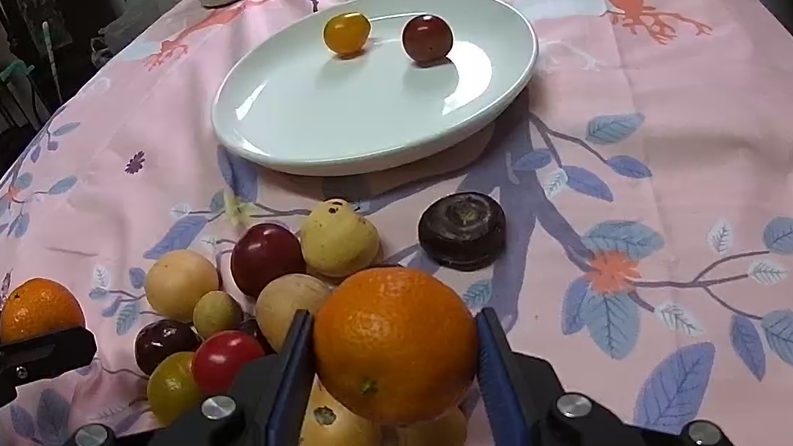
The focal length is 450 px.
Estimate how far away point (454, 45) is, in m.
0.37
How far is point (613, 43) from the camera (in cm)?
33.2
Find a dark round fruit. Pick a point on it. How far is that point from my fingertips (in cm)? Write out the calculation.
Where the fingertips would meet: at (402, 332), depth: about 12.9 cm
Dark round fruit: at (461, 231), depth: about 21.9 cm
Ahead = object depth - fingertip depth = 21.9 - 12.9 = 9.0 cm
Right of the fingertips: about 3.0 cm
Down from the fingertips: about -2.5 cm
Distance = sqrt(ahead^2 + right^2 + down^2) = sqrt(9.0^2 + 3.0^2 + (-2.5)^2) = 9.8 cm
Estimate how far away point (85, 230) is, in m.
0.32
